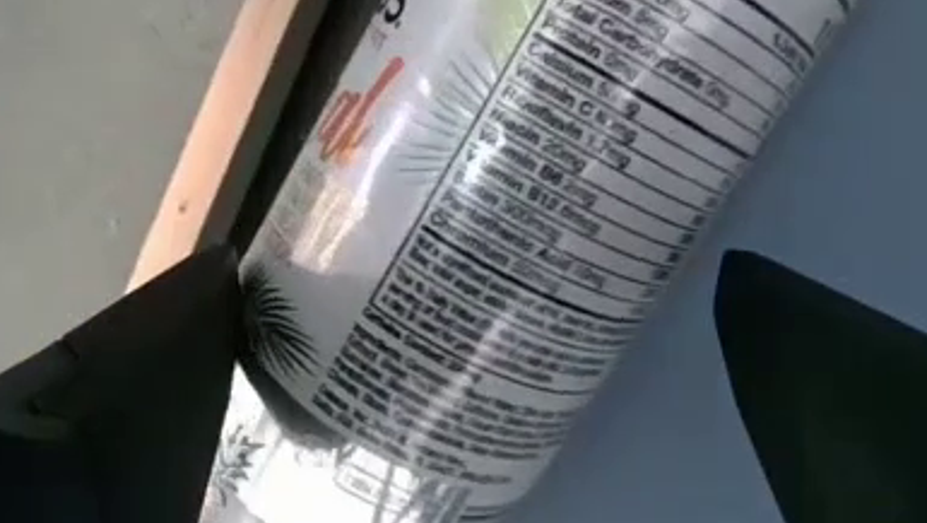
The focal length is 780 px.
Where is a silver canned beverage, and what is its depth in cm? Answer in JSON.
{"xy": [605, 78], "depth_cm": 8.1}
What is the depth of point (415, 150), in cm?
8.7
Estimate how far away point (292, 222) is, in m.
0.095
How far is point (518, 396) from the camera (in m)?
0.090
